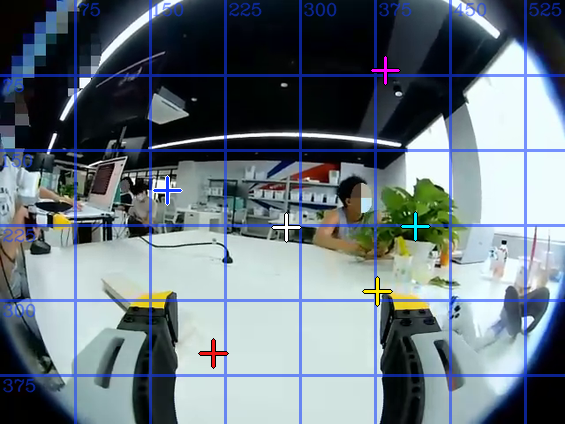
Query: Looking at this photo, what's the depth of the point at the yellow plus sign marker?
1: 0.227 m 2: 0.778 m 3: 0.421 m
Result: 3
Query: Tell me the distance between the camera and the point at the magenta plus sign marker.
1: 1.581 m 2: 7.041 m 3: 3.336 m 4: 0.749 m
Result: 1
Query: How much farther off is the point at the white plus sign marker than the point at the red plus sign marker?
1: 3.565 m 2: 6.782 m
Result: 1
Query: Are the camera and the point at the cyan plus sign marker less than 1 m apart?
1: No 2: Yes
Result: 2
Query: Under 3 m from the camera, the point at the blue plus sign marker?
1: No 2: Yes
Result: 1
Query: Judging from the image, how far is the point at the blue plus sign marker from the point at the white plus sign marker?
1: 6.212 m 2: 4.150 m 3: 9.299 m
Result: 2
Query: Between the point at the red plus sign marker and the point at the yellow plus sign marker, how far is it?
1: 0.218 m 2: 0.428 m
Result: 2
